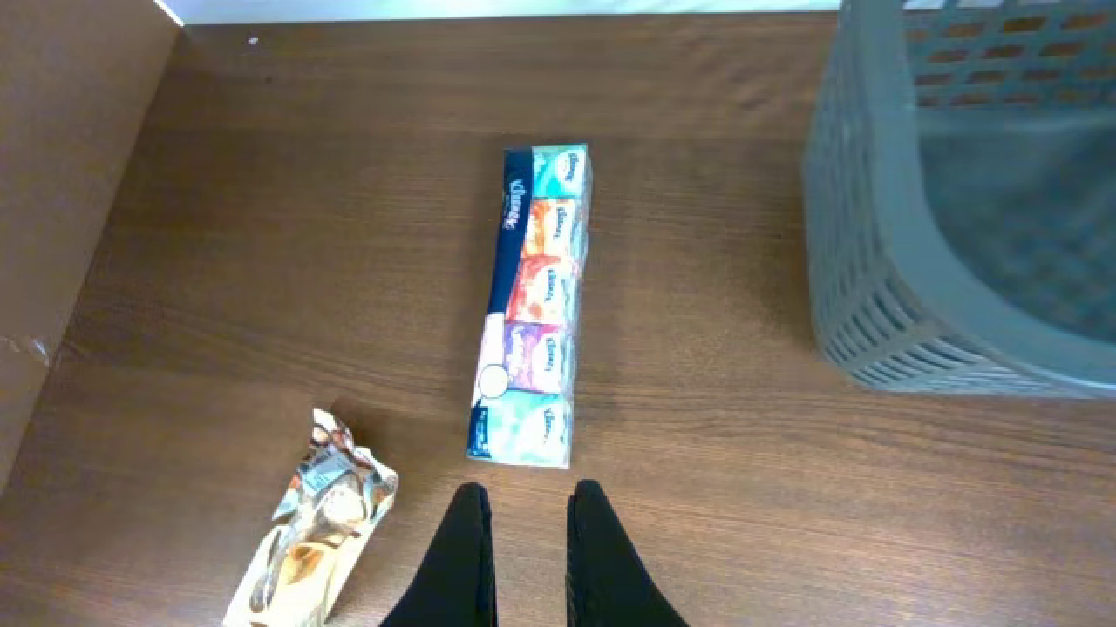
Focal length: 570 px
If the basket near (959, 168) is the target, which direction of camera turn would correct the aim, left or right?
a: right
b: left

a

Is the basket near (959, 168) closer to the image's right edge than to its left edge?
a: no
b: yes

b

